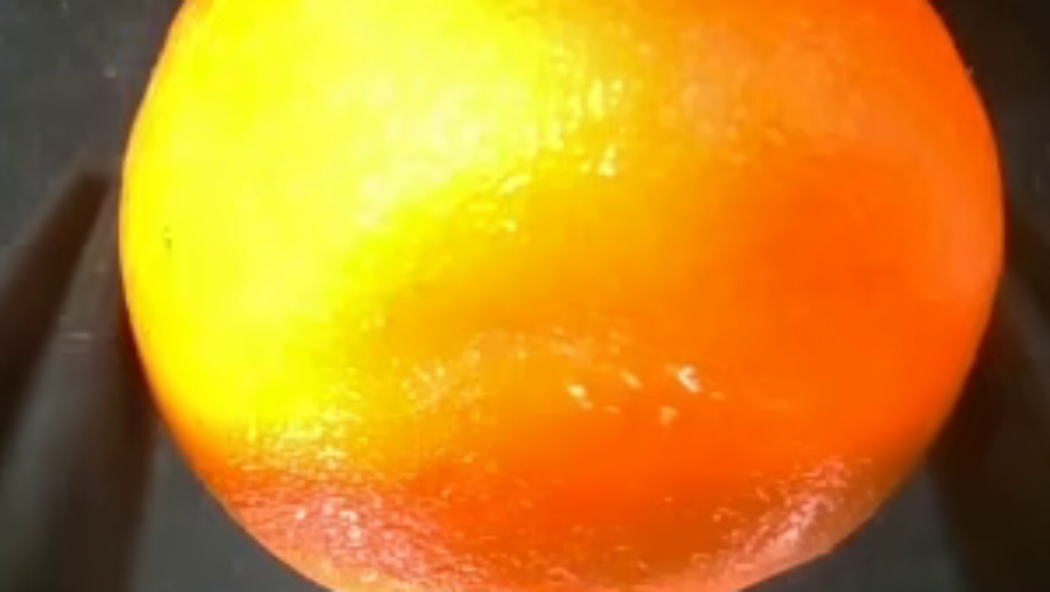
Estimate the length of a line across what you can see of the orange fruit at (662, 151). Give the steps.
Real size ~ 6.6 cm
Opposite edges: (163, 401), (933, 16)
Size in pixels = sqrt((933 - 163)**2 + (401 - 16)**2) = 861 px
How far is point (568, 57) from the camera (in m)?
0.075
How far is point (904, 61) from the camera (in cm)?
8.1
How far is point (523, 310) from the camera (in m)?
0.077
